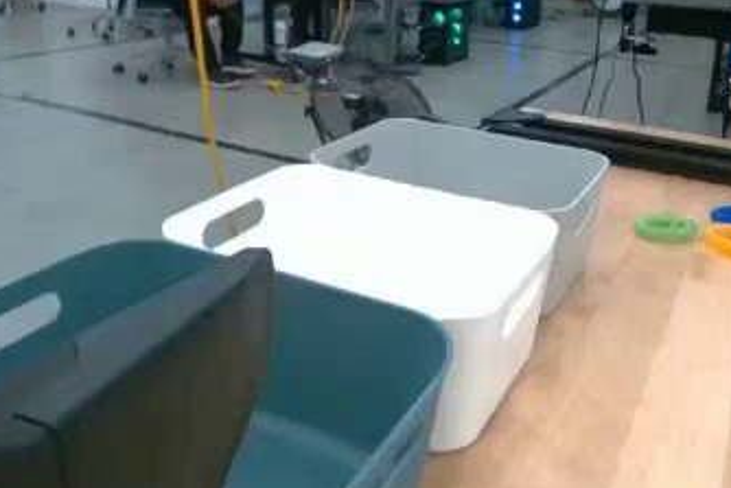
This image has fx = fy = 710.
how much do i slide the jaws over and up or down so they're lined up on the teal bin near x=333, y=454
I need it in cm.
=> left 6.4 / down 19.2
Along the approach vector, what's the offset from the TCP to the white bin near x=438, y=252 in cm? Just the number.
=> 30.4
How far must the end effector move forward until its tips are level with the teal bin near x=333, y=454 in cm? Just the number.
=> 16.5
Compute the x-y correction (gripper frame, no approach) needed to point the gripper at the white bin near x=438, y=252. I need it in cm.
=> left 1.7 / down 16.1
